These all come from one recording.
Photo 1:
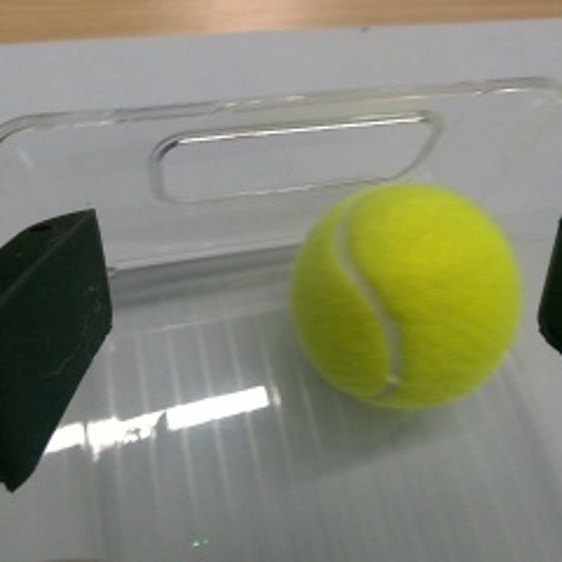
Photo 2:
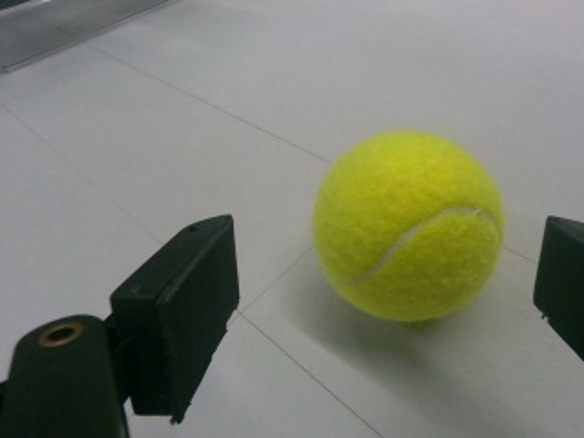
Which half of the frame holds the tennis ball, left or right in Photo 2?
right
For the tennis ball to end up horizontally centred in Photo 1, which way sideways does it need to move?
left
